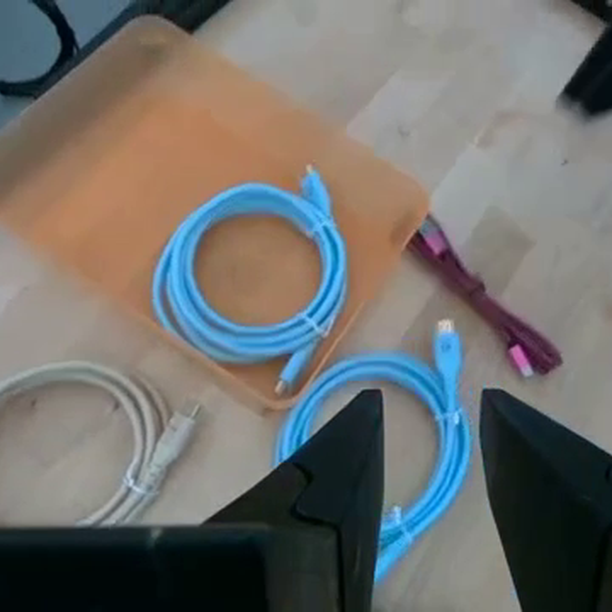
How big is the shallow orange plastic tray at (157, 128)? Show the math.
Physical size: about 27.6 cm
Opposite edges: (50, 91), (360, 310)
Size in the image = sqrt((360 - 50)^2 + (310 - 91)^2) = 380 px
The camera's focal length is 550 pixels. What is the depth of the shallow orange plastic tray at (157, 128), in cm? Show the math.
Depth = focal length * physical size / size in the image = 550 * 27.6 / 380 = 39.9 cm
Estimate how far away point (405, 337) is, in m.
0.421
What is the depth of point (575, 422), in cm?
42.3
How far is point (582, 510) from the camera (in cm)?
6.3
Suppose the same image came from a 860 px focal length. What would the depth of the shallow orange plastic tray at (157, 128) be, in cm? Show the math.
Depth = focal length * physical size / size in the image = 860 * 27.6 / 380 = 62.5 cm
